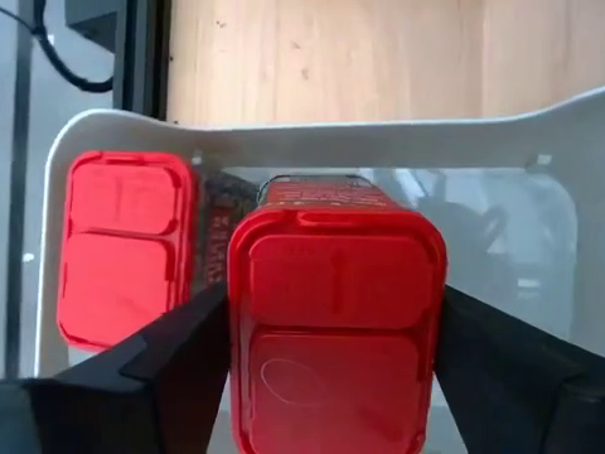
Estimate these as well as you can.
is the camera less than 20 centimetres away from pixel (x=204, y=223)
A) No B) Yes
B
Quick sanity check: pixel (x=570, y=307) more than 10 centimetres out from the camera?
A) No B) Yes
B
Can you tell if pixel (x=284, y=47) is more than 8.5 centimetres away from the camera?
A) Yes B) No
A
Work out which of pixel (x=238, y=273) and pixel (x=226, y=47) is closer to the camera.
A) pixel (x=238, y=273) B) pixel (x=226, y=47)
A
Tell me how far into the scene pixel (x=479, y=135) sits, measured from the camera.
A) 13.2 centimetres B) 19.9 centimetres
A
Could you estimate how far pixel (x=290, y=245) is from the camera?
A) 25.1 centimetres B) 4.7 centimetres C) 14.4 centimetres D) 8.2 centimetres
D
